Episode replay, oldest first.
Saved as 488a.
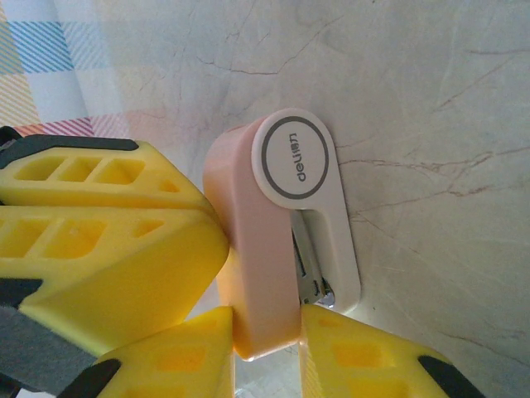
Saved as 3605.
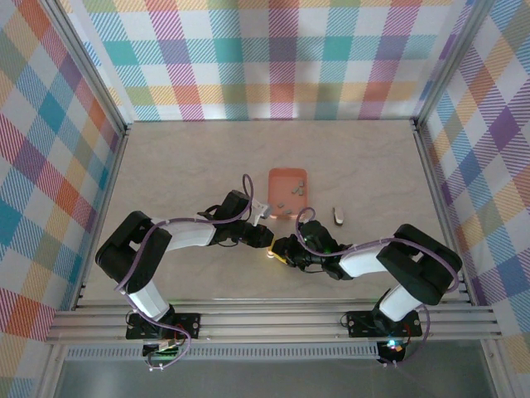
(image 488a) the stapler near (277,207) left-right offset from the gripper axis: 0.1 in right.
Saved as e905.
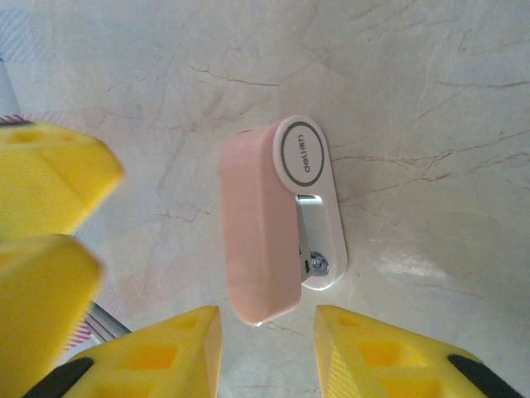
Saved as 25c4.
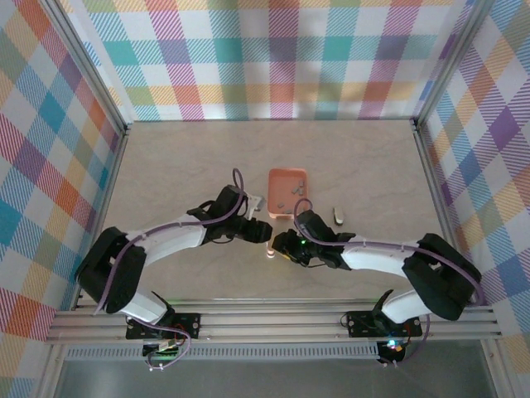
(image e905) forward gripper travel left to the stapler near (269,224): 0.7 in.
